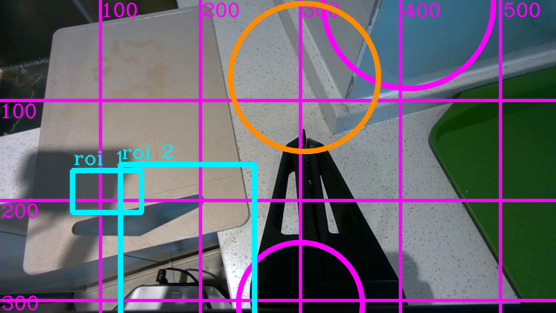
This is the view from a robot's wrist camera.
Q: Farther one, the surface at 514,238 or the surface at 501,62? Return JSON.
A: {"result": "surface at 501,62"}
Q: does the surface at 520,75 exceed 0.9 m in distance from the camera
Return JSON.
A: {"result": false}
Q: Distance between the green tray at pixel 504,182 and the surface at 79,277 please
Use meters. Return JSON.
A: {"result_m": 1.081}
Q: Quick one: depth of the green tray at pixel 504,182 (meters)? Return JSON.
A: {"result_m": 0.333}
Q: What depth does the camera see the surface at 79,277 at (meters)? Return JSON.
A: {"result_m": 0.841}
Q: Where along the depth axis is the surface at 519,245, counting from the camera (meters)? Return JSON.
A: {"result_m": 0.300}
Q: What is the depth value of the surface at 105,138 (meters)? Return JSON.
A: {"result_m": 0.353}
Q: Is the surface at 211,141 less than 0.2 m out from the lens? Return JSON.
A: {"result": false}
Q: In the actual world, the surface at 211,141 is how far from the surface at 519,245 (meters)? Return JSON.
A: {"result_m": 0.373}
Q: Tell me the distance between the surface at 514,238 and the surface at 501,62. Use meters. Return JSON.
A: {"result_m": 0.226}
